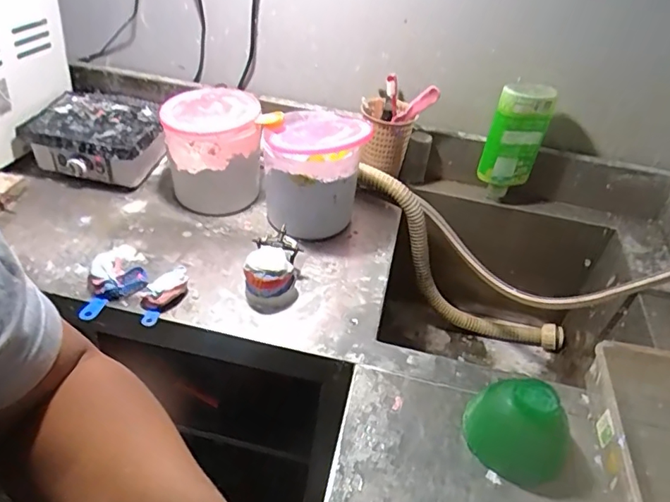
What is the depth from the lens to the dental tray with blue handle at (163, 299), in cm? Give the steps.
Edge pixels: (187, 274), (140, 322)
Real span across the view ≈ 9.4 cm
Span in pixels = √((187 - 140)² + (322 - 274)²) = 67 px
Focal length ≈ 530 px
Distance from the camera = focal length · real span / span in pixels = 530 · 9.4 / 67 = 74.4 cm
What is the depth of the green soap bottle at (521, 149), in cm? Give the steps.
Edge pixels: (533, 83), (495, 200)
Real span across the view ≈ 22.1 cm
Span in pixels = √((533 - 495)² + (200 - 83)²) = 123 px
Distance from the camera = focal length · real span / span in pixels = 530 · 22.1 / 123 = 95.2 cm
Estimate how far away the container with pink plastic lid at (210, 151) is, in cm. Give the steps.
Edge pixels: (210, 87), (210, 215)
Real span across the view ≈ 21.7 cm
Span in pixels = 215 - 87 = 128 px
Distance from the camera = focal length · real span / span in pixels = 530 · 21.7 / 128 = 89.9 cm
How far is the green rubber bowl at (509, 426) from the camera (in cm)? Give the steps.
Edge pixels: (524, 377), (523, 488)
Real span across the view ≈ 12.6 cm
Span in pixels = √((524 - 523)² + (488 - 377)²) = 111 px
Distance from the camera = focal length · real span / span in pixels = 530 · 12.6 / 111 = 60.2 cm
